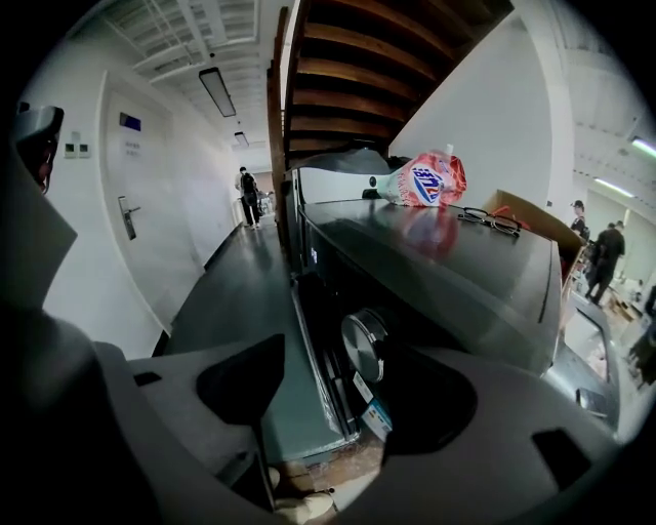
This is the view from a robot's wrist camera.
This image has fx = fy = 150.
Query: distance camera the round silver dial at (361, 346)
In m, please. Answer in a sentence.
Result: The distance from the camera to the round silver dial at (361, 346) is 0.12 m.
Query: Which has the larger distance to the camera, the pink detergent pouch at (422, 179) or the point at (223, 191)? Answer in a sentence.
Result: Depth comparison of the pink detergent pouch at (422, 179) and the point at (223, 191): the farther is the point at (223, 191).
Query: Which would the camera see as farther away: the point at (193, 260) or the point at (254, 221)? Answer in a sentence.
Result: For the point at (193, 260) versus the point at (254, 221), the deeper object is the point at (254, 221).
Query: From this vantage point, how far off is the point at (202, 287)? In m, please. Answer in a sentence.
Result: From where the picture was taken, the point at (202, 287) is about 1.55 m away.
Query: From the camera, how far is the point at (219, 259)? In m, please. Answer in a sentence.
Result: In this image, the depth of the point at (219, 259) is roughly 2.21 m.
